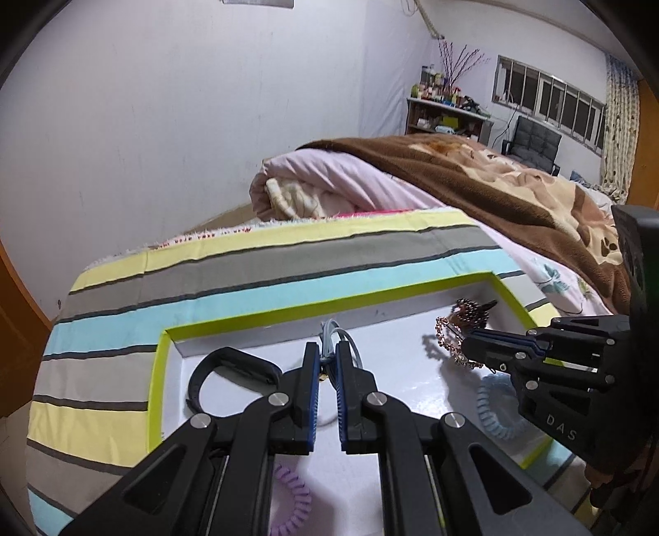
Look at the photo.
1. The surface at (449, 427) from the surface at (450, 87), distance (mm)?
Estimated: 2709 millimeters.
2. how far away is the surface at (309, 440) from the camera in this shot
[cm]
Depth: 6.7 centimeters.
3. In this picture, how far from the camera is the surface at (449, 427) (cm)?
I'd say 6.2 centimeters.
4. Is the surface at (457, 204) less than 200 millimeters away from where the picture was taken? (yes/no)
No.
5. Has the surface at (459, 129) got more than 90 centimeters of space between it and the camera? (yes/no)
Yes.
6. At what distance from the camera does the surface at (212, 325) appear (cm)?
Looks like 15.6 centimeters.
